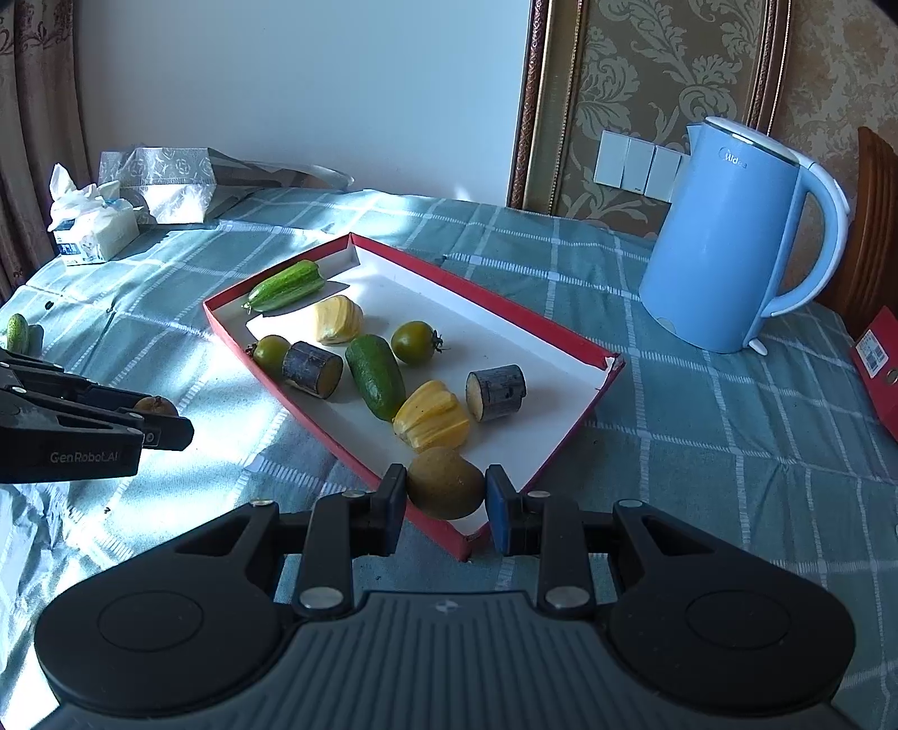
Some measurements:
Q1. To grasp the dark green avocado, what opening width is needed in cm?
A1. 3.3

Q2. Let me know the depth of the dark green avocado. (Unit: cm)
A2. 28.7

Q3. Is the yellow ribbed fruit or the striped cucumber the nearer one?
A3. yellow ribbed fruit

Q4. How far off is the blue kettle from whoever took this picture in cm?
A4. 32.8

